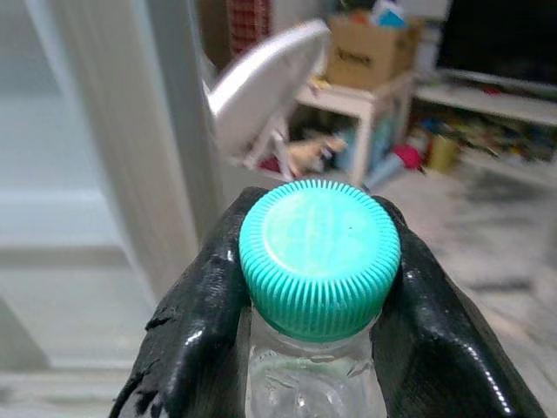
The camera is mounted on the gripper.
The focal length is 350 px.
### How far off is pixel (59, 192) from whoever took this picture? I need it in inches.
About 12.5 in.

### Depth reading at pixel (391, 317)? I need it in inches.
About 2.6 in.

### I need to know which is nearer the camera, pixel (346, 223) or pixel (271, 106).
Pixel (346, 223).

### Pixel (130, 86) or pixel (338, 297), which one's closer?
Pixel (338, 297).

